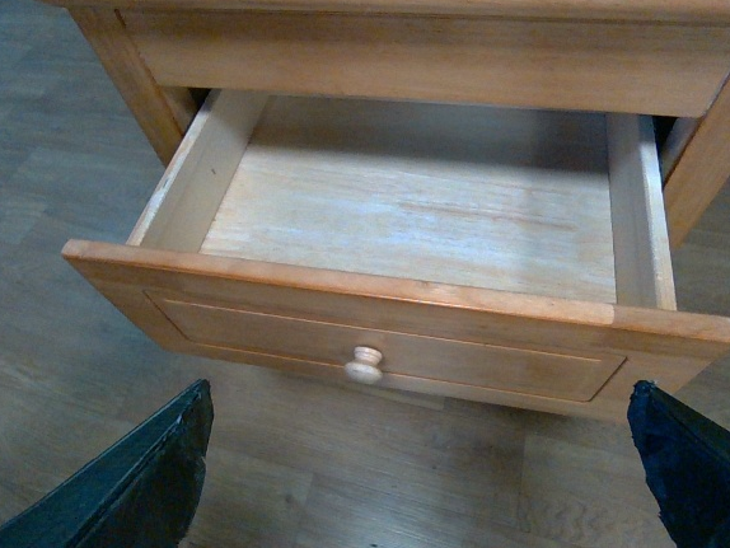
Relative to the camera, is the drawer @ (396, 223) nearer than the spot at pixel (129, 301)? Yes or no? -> no
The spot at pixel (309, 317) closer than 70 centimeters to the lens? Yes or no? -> yes
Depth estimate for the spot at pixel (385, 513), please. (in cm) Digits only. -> 58.0
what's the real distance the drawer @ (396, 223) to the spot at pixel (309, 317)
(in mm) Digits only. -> 151
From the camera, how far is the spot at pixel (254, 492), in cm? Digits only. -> 60.9
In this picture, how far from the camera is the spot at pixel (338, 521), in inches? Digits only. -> 22.9
